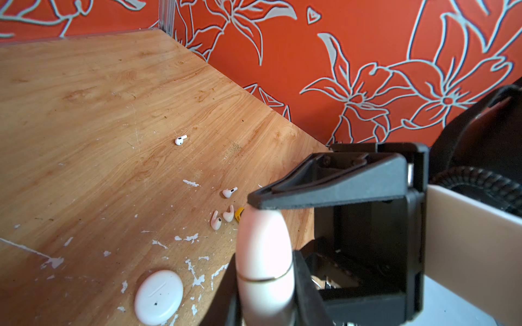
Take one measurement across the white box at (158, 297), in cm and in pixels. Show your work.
Real size ~ 5.0 cm
Edges: (140, 284), (176, 310)
Size in the image = sqrt((176 - 140)**2 + (310 - 284)**2) = 44 px
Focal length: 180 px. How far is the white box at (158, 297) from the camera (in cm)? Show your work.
Depth = focal length * real size / size in the image = 180 * 5.0 / 44 = 20.5 cm
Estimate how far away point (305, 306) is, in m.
0.062
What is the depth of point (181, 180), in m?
0.326
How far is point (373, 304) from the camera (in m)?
0.094
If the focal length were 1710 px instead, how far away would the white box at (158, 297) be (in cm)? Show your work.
Depth = focal length * real size / size in the image = 1710 * 5.0 / 44 = 194.3 cm
